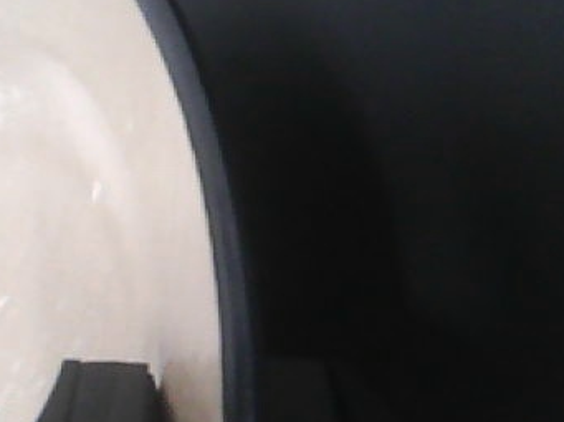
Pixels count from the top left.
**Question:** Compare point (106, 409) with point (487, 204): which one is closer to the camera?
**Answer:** point (106, 409)

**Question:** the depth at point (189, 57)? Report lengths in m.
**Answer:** 0.114

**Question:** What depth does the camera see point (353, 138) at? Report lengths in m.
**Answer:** 0.175

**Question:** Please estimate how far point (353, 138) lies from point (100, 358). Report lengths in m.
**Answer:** 0.070

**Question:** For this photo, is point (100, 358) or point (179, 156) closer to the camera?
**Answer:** point (179, 156)

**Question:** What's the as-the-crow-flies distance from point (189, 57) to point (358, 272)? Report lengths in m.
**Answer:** 0.068

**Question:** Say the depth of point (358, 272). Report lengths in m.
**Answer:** 0.166

